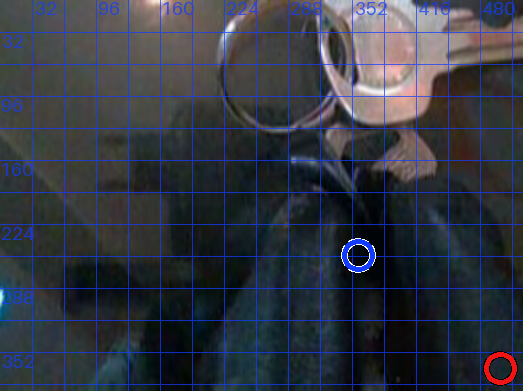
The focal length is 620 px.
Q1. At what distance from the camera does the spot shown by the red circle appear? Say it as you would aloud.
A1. six centimetres

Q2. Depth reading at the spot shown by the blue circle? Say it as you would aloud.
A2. eight centimetres

